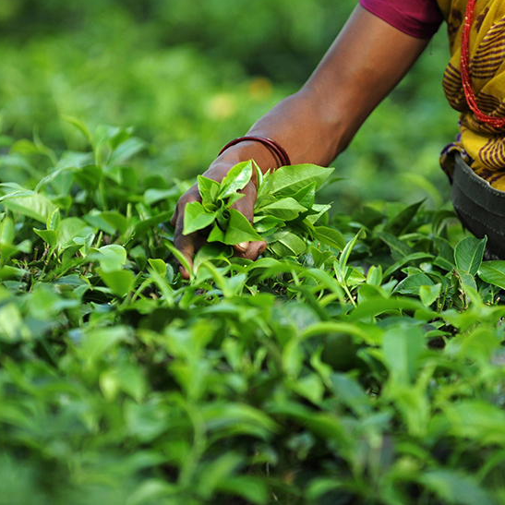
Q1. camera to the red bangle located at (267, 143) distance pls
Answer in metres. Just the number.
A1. 1.40

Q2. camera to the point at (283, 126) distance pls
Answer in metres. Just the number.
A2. 1.44

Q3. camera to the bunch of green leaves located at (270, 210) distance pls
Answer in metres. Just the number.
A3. 1.26

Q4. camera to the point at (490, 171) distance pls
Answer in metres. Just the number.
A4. 1.40

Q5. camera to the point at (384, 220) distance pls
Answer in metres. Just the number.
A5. 1.52

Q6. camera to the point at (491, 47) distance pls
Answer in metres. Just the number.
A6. 1.36

